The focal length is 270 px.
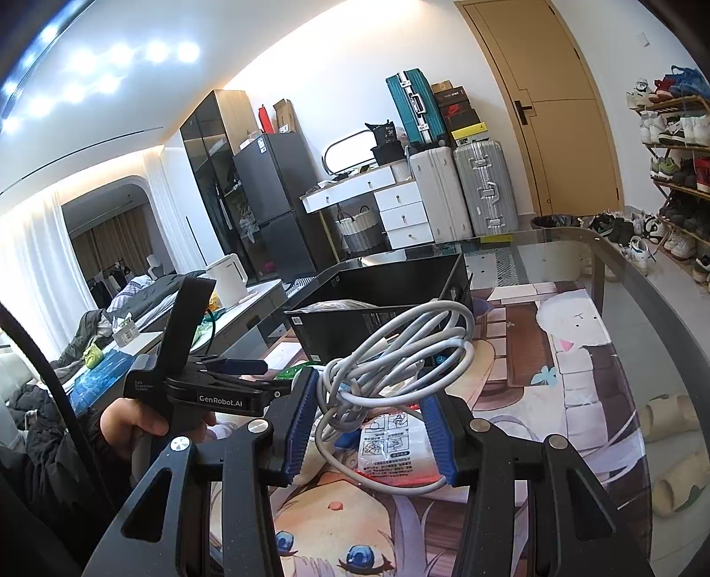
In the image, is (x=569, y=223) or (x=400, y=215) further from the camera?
(x=400, y=215)

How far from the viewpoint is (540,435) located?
0.15 meters

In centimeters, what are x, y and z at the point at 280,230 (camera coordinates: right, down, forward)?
(-83.4, -72.2, 240.6)

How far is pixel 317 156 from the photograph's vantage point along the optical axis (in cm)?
237.0

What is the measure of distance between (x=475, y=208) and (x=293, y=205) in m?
1.51

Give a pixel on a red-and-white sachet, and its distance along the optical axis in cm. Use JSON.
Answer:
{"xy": [391, 448], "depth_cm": 15.8}

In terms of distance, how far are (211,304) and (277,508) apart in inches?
50.88

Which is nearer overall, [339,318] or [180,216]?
[339,318]

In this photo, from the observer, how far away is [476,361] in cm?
24.1

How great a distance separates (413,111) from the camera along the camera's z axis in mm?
1526

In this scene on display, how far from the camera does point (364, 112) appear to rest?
198.3 centimetres

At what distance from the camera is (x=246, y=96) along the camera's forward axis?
2161 millimetres

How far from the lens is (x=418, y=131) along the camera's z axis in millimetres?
1606

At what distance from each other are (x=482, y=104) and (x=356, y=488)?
249.6cm

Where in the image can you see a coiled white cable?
[400, 346]

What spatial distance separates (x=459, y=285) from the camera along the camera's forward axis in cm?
26.1

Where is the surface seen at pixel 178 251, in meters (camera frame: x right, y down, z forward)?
(-2.617, -0.760, 3.017)

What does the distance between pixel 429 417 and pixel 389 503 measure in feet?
0.34
